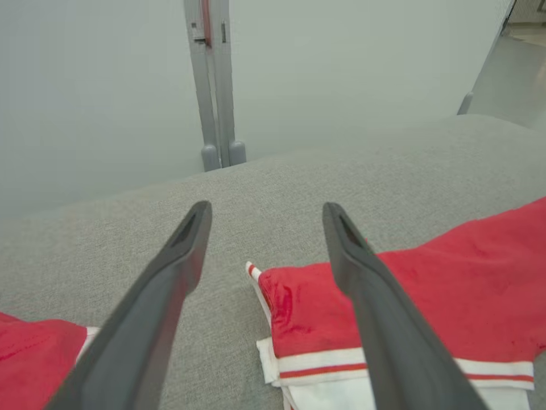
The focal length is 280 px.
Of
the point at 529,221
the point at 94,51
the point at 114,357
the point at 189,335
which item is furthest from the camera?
the point at 94,51

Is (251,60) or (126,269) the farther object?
(251,60)

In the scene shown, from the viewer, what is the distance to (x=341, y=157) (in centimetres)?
42.4

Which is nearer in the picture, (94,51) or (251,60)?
(94,51)

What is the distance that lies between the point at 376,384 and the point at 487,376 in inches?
6.91

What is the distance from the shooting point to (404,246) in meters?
0.284

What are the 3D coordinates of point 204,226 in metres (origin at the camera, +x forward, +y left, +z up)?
(0.093, 0.023, -0.007)

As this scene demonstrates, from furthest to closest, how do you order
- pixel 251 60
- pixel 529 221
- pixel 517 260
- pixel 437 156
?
pixel 251 60 > pixel 437 156 > pixel 529 221 > pixel 517 260

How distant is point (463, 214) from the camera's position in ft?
1.057

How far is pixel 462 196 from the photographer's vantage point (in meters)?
0.349

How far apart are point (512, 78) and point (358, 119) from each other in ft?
8.385

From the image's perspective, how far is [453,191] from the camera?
13.99 inches

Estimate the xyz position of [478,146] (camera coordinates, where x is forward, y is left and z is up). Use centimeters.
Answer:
(46.0, -33.5, 9.6)

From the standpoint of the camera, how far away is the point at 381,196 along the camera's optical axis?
0.342 m

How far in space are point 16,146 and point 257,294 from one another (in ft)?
1.922

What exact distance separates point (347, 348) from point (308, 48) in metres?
0.646

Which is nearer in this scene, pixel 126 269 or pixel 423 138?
pixel 126 269

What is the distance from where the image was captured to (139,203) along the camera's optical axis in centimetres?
33.1

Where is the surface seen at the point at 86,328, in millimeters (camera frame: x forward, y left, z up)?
(184, 128, -86)

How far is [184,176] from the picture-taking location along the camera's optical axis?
710mm

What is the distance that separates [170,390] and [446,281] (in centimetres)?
21.7

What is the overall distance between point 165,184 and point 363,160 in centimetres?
28.5

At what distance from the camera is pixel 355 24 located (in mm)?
656
